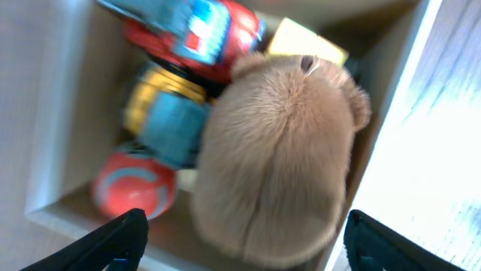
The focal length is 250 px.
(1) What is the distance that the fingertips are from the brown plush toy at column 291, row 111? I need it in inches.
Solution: Straight-line range from the fingertips to the brown plush toy at column 291, row 111: 1.9 inches.
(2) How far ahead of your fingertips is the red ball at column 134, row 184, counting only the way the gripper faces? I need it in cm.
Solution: Along the tool axis, the red ball at column 134, row 184 sits beyond the tool tip by 6.6 centimetres.
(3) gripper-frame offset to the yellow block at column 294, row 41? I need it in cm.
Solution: Using the gripper's own axes, the move from the fingertips to the yellow block at column 294, row 41 is 3.7 centimetres to the right, 5.7 centimetres up and 10.9 centimetres forward.
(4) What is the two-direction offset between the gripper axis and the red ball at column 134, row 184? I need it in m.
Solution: Aligning the claw with the red ball at column 134, row 184 in the tool frame takes 0.074 metres to the left and 0.032 metres down.
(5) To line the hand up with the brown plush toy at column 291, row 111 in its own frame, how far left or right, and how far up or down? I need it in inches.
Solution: Aligning the claw with the brown plush toy at column 291, row 111 in the gripper's own frame takes 0.8 inches to the right and 1.4 inches up.
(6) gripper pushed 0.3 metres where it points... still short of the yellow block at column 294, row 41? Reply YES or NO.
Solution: NO.
